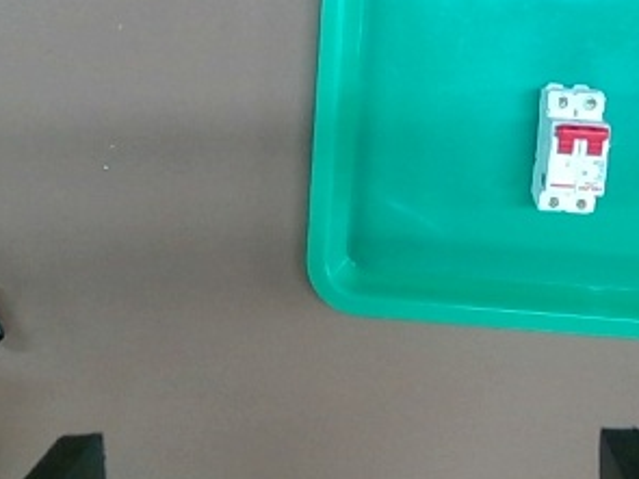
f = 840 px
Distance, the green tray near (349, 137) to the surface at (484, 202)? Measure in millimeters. about 102 mm
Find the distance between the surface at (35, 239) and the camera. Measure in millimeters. about 618 mm
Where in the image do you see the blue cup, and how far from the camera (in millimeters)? not in the image
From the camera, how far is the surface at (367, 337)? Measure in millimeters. about 606 mm
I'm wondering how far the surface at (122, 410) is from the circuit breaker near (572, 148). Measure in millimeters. about 377 mm
